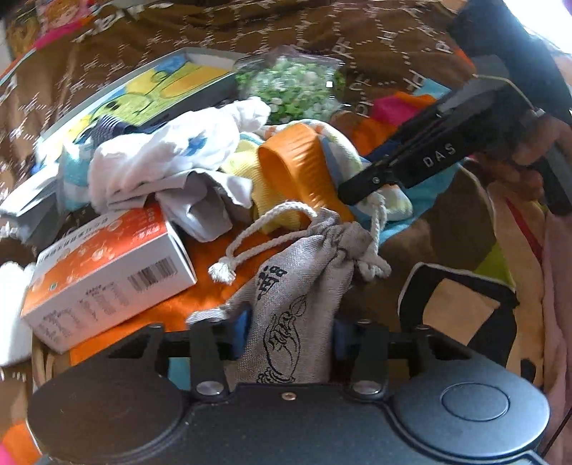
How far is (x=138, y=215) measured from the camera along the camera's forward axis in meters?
0.159

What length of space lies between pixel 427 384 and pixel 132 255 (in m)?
0.151

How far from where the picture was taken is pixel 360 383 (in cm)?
6.0

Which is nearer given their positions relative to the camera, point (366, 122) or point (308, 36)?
point (366, 122)

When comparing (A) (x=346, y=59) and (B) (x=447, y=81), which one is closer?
(B) (x=447, y=81)

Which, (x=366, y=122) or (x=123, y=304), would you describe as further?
(x=366, y=122)

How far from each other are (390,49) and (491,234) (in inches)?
12.99

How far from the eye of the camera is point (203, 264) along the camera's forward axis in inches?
7.11

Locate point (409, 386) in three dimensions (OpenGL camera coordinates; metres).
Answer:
(0.031, -0.036, -0.057)

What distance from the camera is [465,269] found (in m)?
0.176

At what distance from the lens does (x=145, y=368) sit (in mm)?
61

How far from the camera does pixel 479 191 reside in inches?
7.47

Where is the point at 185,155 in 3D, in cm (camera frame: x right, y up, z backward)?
(-5.9, 5.2, -13.8)

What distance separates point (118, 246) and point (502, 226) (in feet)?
0.992

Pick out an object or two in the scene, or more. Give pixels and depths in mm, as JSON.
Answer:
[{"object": "white cloth", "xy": [161, 157], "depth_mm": 128}, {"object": "grey drawstring pouch", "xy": [296, 304], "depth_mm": 133}]

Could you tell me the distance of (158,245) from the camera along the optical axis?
0.141 metres

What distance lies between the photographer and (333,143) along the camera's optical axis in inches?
6.73

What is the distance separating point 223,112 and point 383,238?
0.143m
